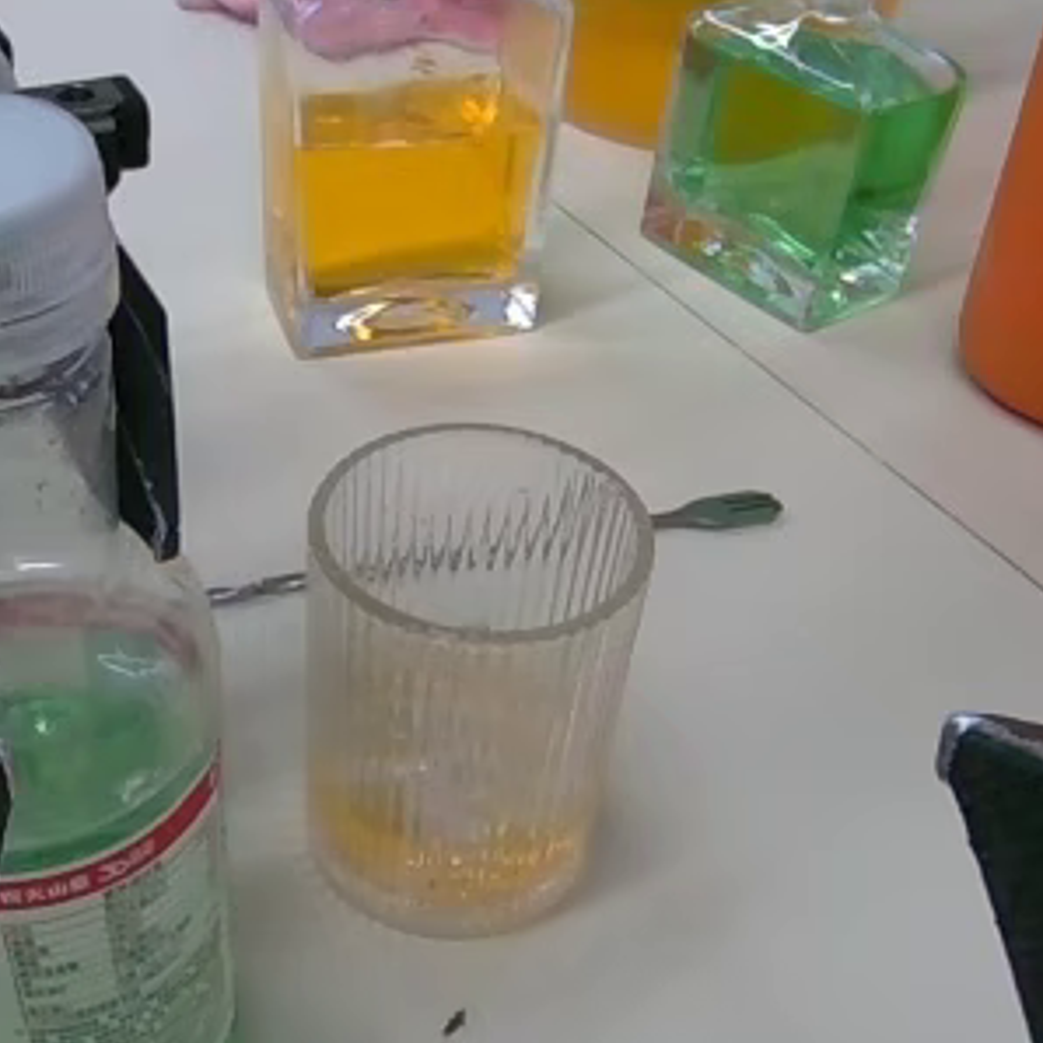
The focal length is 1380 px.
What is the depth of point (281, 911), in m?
0.319
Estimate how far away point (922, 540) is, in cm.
42.0
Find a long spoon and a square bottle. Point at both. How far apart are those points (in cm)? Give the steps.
Long spoon: pixel (729, 512), depth ≈ 42.6 cm
Square bottle: pixel (407, 166), depth ≈ 44.6 cm
Gap across the image ≈ 15.2 cm
Depth gap = 44.6 − 42.6 = 2.0 cm
Distance = √(gap across the image² + depth gap²) = √(15.2² + 2.0²) = 15.3 cm
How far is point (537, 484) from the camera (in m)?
0.295
